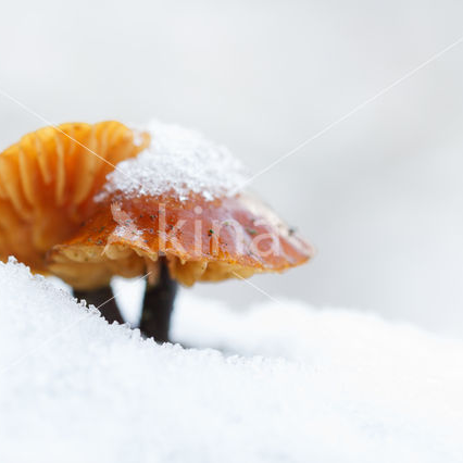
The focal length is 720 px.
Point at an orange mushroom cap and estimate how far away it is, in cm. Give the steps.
Pixel: (177, 240)
Opposite edges: (53, 247), (305, 242)
Apparent span = √((305 − 53)² + (247 − 242)²) = 252 px
Real span ≈ 3.5 cm
Distance from the camera = focal length × real span / apparent span = 720 × 3.5 / 252 = 10.0 cm
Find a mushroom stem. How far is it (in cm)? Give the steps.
Pixel: (159, 304)
Opposite edges: (153, 338), (165, 259)
Apparent span = √((165 − 153)² + (338 − 259)²) = 80 px
Real span ≈ 1.3 cm
Distance from the camera = focal length × real span / apparent span = 720 × 1.3 / 80 = 11.7 cm
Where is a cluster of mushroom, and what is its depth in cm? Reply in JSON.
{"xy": [112, 213], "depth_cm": 10.1}
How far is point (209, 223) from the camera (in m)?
0.100
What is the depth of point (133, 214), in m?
0.099
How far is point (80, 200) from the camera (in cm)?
11.4
